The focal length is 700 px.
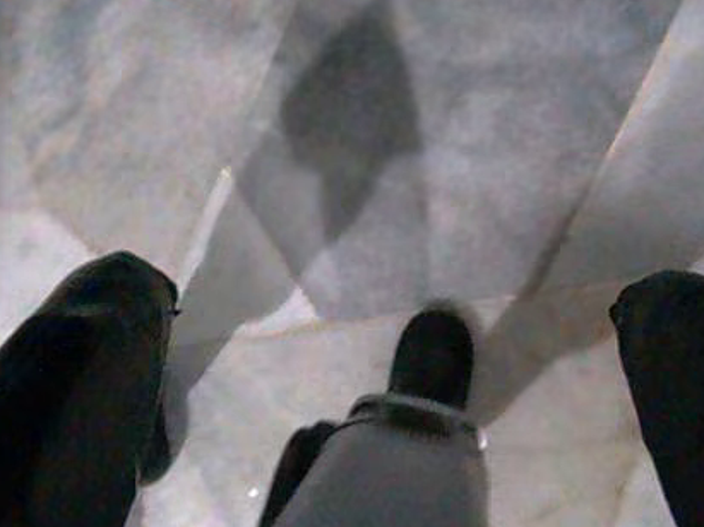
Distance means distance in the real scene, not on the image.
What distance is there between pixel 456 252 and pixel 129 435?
536mm

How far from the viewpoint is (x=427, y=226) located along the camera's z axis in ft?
1.989

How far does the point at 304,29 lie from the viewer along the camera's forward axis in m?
0.622

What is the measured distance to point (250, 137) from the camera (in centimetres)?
63.0

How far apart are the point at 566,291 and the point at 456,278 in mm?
92

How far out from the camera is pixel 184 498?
636 mm

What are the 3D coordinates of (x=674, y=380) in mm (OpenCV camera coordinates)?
(40, 15, 87)

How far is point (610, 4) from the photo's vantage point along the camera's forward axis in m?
0.583

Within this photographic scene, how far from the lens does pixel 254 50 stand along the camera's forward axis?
24.77 inches

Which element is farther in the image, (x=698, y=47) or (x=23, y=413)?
(x=698, y=47)

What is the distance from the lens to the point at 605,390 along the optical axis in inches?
22.91

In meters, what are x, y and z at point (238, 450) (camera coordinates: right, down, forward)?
(-0.104, 0.172, 0.630)

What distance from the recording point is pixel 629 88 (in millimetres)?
581

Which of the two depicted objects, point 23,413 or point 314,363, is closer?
point 23,413

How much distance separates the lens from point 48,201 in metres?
0.659

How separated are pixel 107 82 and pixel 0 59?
11.5cm

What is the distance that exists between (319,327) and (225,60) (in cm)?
25.7

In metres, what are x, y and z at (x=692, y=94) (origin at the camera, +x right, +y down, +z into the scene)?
(0.279, -0.138, 0.575)

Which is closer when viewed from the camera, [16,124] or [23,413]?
[23,413]

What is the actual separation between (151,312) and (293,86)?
1.830ft

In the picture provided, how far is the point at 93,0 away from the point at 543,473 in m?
0.592
